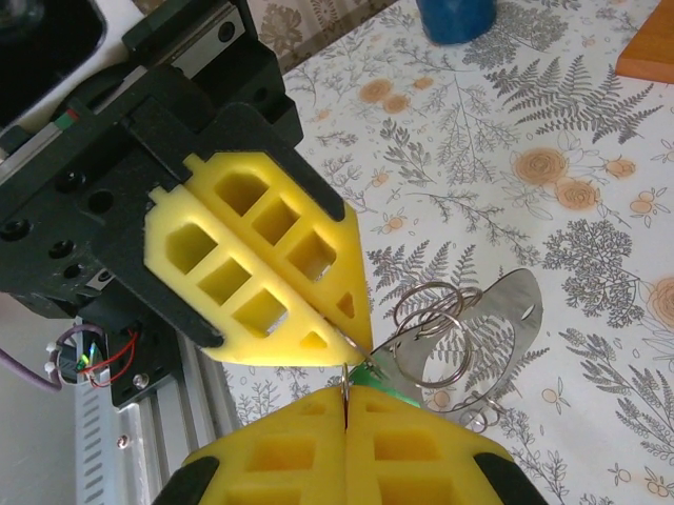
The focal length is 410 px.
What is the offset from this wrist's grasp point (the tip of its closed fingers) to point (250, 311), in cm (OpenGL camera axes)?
(-2.3, 2.1, -0.8)

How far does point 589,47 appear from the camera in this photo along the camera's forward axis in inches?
15.45

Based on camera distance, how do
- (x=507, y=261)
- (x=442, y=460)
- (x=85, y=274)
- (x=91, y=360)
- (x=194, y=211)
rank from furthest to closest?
(x=91, y=360)
(x=507, y=261)
(x=85, y=274)
(x=194, y=211)
(x=442, y=460)

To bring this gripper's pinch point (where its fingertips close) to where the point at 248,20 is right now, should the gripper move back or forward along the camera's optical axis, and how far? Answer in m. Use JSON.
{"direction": "forward", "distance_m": 0.028}

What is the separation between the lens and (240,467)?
61mm

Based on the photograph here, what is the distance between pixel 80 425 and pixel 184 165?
15.40 inches

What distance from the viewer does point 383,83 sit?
1.569 feet

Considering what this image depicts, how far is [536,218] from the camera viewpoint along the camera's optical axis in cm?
32.1

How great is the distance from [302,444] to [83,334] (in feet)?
1.52

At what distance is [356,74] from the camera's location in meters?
0.51

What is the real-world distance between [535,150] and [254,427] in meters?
0.36

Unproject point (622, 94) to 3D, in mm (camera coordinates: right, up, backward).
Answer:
(244, 137, -351)

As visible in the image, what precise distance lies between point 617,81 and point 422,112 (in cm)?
17.4

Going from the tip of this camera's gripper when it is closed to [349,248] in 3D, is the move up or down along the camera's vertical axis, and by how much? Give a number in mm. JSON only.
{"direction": "up", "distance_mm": 36}

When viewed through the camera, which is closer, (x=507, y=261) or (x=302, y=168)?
(x=302, y=168)

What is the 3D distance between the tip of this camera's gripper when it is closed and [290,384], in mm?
244

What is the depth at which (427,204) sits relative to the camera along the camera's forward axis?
366 millimetres

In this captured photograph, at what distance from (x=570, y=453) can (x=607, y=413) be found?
32 millimetres

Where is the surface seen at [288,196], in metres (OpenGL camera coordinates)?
(-0.013, 0.014, -0.102)

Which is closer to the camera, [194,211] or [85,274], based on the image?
[194,211]

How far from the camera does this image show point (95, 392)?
1.284 ft

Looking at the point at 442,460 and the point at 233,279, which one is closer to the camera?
the point at 442,460

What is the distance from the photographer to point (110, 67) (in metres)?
0.11

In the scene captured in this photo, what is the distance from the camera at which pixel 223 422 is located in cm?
33.6

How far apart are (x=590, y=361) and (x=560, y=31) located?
0.34 metres

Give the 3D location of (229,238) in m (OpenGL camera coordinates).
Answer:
(-0.026, 0.003, -0.097)

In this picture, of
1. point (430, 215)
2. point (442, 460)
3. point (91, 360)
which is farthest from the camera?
point (91, 360)
